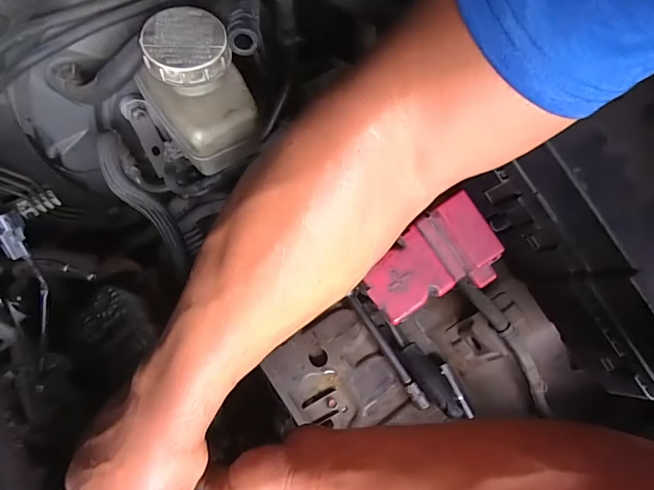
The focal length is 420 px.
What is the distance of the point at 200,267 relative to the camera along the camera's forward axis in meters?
0.25

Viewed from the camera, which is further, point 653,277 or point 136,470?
point 653,277

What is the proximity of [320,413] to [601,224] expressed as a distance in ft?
1.06

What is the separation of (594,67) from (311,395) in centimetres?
39.7

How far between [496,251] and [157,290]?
0.46m

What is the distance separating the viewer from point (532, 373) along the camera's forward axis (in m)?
0.42

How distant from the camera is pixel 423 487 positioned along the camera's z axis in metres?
0.26

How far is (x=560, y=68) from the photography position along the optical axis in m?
0.17

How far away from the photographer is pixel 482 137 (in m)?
0.20

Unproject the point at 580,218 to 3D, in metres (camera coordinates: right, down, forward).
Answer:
(0.180, -0.019, 0.300)

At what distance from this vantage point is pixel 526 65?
0.17 m

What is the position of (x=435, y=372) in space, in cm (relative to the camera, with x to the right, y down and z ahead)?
(11.7, 13.8, 45.3)

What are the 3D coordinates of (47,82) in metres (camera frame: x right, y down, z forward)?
(-0.221, -0.129, 0.332)

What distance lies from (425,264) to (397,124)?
122 mm

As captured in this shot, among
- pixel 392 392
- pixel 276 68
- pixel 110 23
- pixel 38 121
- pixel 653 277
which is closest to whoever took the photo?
pixel 653 277

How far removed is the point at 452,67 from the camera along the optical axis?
7.31 inches

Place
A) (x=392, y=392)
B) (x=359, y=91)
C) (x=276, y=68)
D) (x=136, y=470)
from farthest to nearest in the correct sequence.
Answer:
(x=392, y=392), (x=276, y=68), (x=136, y=470), (x=359, y=91)

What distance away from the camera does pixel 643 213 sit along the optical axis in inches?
11.64

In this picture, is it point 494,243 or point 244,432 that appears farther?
point 244,432

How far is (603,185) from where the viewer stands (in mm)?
290

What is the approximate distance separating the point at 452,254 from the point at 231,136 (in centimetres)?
17.9

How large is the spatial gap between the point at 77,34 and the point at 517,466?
42.0 centimetres

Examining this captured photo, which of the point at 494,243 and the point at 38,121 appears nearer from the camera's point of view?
the point at 494,243
